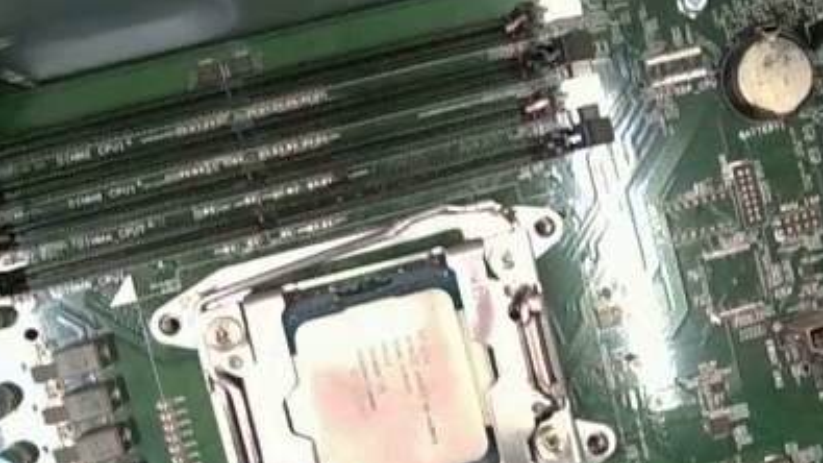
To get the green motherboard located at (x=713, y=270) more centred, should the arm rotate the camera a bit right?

yes

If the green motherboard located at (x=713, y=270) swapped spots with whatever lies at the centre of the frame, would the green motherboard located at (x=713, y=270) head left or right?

left

